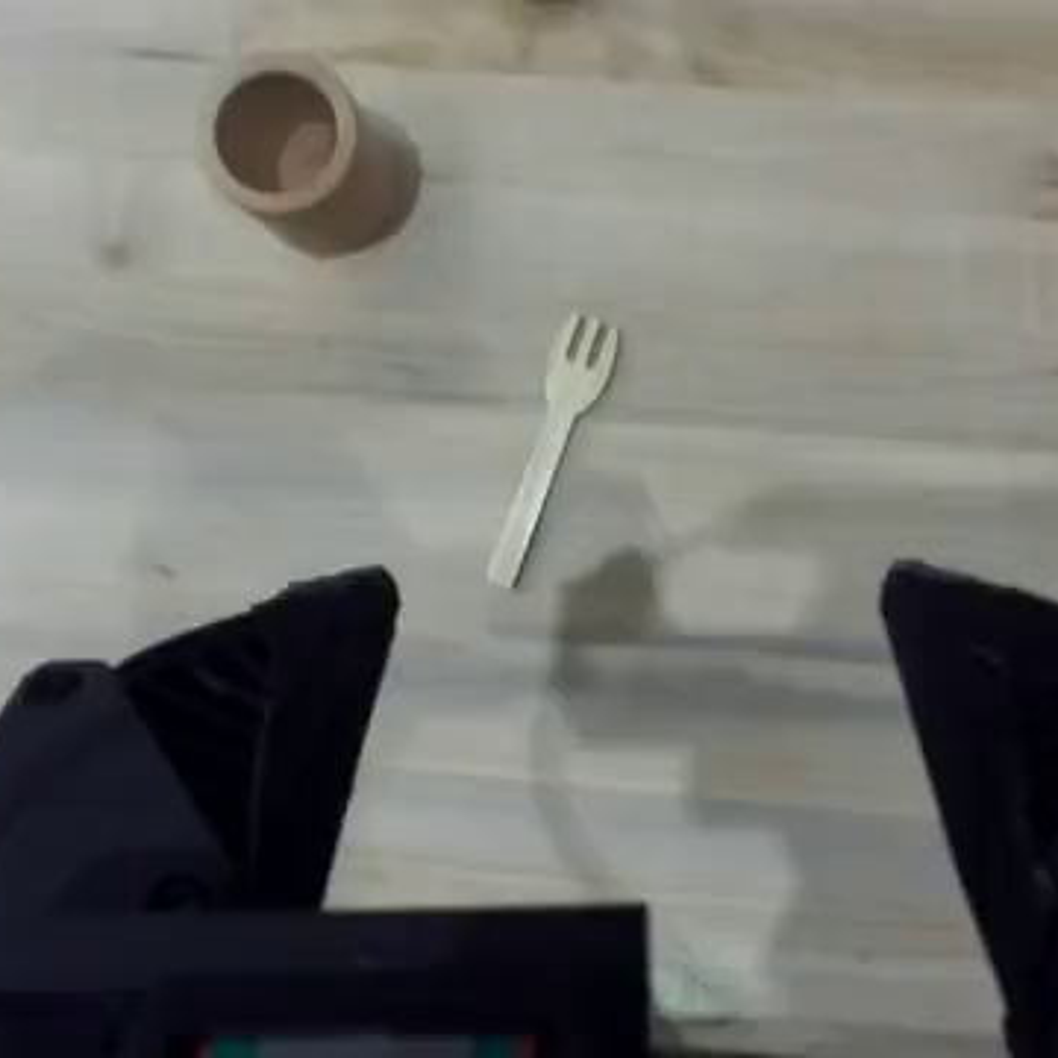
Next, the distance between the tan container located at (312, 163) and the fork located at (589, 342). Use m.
Close to 0.126 m.
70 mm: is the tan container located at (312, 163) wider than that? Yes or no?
No
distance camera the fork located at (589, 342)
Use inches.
It's roughly 16.6 in from the lens.
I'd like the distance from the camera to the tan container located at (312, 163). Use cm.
Roughly 41.4 cm.
